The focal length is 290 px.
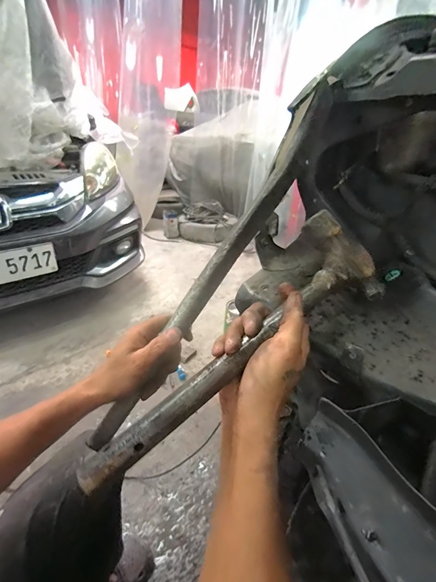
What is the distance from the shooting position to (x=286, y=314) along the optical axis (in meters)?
0.289

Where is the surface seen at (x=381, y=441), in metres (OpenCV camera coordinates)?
(0.168, 0.154, 0.307)

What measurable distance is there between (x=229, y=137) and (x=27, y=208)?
1838 millimetres

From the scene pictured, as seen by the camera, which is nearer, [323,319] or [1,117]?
[323,319]

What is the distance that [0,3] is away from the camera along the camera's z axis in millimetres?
1096

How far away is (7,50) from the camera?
113.3 centimetres

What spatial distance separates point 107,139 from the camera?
2334mm

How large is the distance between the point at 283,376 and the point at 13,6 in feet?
5.622

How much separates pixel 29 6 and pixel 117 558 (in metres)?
2.029

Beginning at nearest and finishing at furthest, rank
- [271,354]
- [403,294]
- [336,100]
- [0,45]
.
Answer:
[271,354]
[336,100]
[403,294]
[0,45]

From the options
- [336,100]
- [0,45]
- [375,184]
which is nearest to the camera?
[336,100]

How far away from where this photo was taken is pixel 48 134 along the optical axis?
157.0 centimetres

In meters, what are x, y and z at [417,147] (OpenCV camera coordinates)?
(0.283, -0.203, 0.417)

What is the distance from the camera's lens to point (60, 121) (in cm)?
161.1

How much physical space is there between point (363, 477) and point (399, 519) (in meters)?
0.028

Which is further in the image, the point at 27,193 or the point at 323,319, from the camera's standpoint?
the point at 27,193

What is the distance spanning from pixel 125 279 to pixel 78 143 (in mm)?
864

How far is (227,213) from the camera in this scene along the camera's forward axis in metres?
2.811

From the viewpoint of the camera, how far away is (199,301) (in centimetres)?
35.8

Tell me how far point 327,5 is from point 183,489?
2.631 m

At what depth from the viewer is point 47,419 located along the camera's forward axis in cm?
34.7

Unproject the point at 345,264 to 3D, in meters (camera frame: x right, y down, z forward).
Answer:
(0.147, -0.031, 0.341)

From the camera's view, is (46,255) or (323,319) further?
(46,255)
